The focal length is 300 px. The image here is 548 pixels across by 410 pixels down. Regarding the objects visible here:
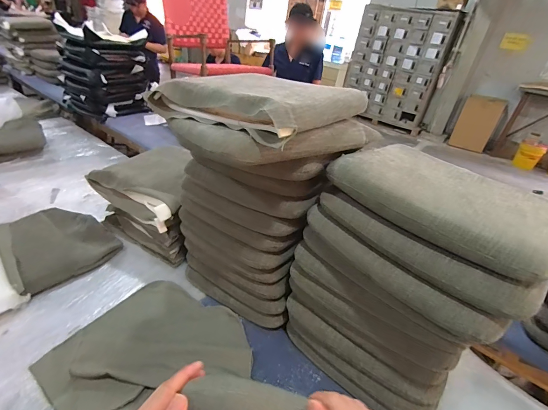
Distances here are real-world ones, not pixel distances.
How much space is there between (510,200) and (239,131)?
0.601 metres

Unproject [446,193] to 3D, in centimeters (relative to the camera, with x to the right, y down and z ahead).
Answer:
(35.4, -2.4, 65.6)

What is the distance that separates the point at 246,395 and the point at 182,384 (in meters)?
0.086

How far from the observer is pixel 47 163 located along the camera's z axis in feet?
5.881

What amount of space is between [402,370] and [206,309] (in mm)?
611

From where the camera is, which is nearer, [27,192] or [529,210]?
[529,210]

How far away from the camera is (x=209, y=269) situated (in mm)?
1057

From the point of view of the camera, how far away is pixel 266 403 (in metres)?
0.365

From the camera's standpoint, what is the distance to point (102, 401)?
74.0 centimetres

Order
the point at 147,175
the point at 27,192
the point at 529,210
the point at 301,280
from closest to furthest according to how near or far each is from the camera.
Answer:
the point at 529,210 → the point at 301,280 → the point at 147,175 → the point at 27,192

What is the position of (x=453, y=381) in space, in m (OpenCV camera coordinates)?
(0.534, 0.528, 0.947)

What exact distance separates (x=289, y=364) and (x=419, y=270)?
543mm

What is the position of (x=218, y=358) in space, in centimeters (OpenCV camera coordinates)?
(-17.2, 46.8, 91.7)

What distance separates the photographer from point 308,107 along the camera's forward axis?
626 mm

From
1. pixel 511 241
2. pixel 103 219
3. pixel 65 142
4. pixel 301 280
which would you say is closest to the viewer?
pixel 511 241

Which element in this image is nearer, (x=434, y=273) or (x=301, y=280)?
(x=434, y=273)

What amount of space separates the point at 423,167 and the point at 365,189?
0.229 metres

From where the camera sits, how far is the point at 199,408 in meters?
0.354

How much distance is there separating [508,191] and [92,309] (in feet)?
4.091

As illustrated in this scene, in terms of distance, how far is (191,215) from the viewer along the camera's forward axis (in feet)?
3.293

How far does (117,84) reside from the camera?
212.1 cm

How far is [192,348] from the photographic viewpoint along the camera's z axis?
0.927 m
